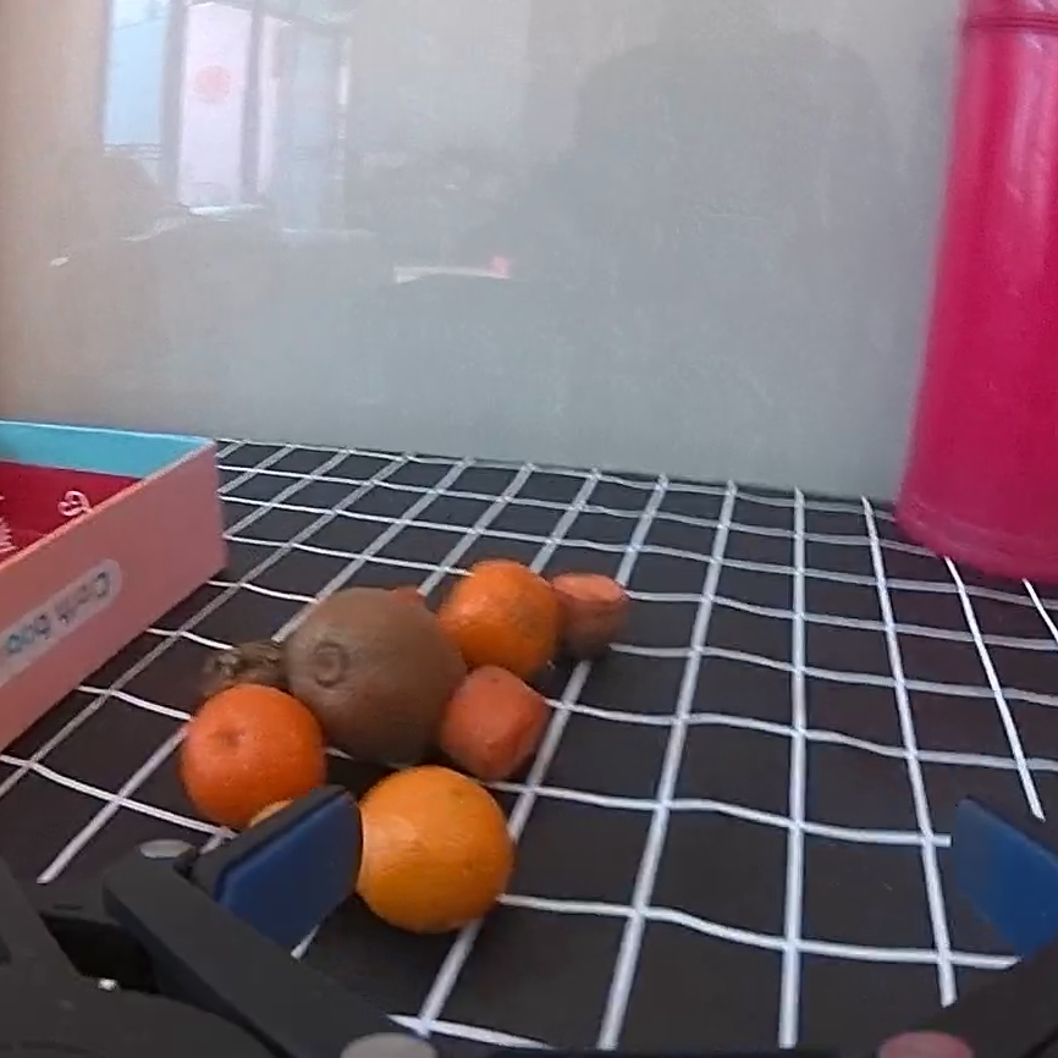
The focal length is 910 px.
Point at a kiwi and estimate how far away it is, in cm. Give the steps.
Location: (373, 665)
Edge pixels: (306, 616), (439, 722)
Apparent size = √((439 − 306)² + (722 − 616)²) = 170 px
Actual size ≈ 4.6 cm
Distance = focal length × actual size ÷ apparent size = 910 × 4.6 ÷ 170 = 24.6 cm
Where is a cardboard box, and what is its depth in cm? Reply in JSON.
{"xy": [12, 587], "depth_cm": 22.3}
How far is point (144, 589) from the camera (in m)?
0.298
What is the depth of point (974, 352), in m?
0.407
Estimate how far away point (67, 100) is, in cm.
48.6
